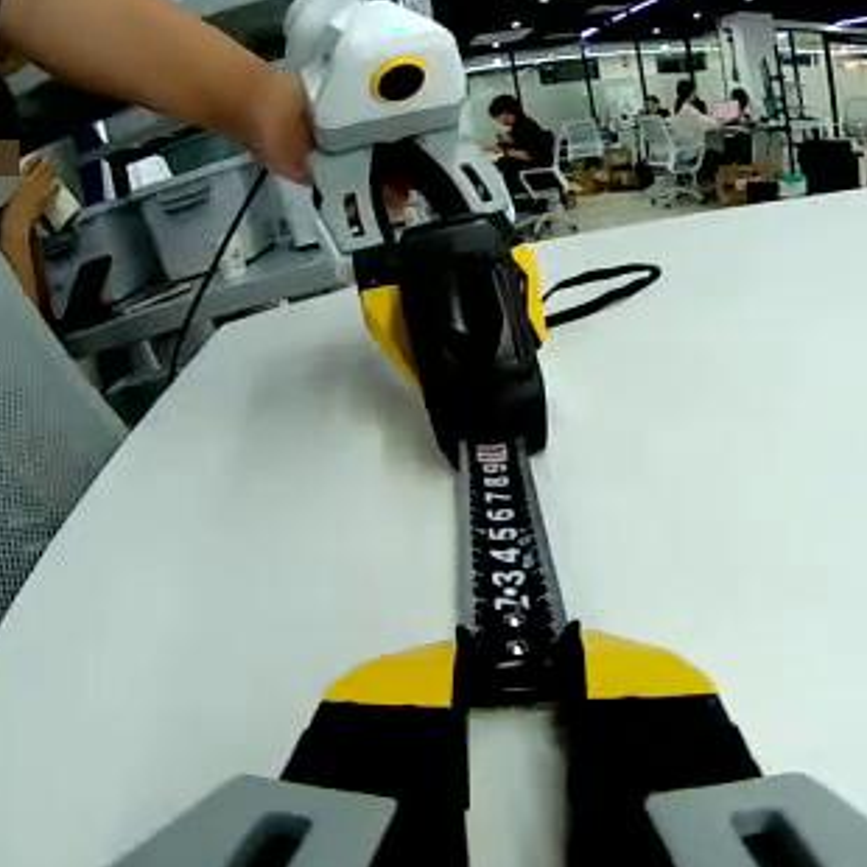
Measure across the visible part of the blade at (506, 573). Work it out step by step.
Physical size ≈ 2.2 cm
Endpoints: (465, 573), (552, 573)
Size in the image = 552 - 465 = 87 px
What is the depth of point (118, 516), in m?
0.21
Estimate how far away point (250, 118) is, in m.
0.30
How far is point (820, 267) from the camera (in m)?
0.38
